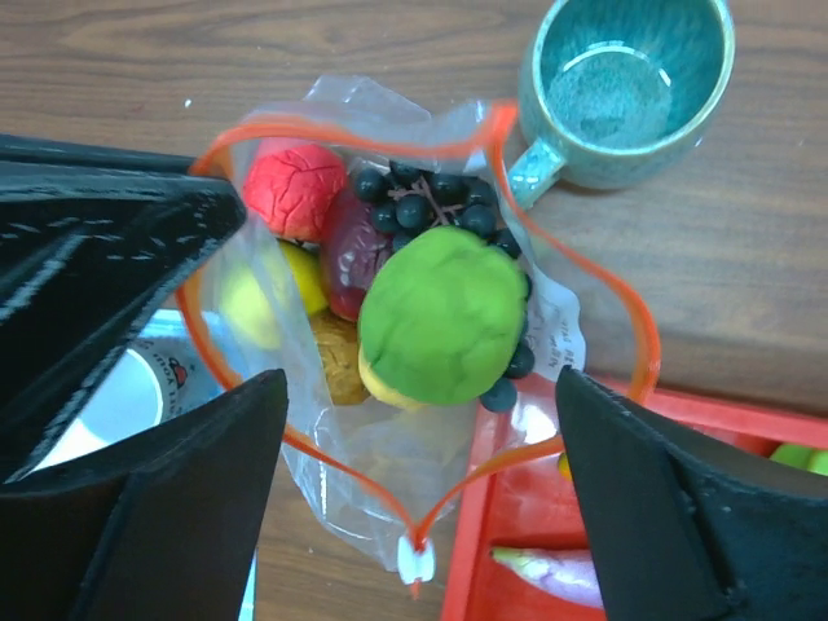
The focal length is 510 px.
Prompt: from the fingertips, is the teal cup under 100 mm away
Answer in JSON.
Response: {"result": false}

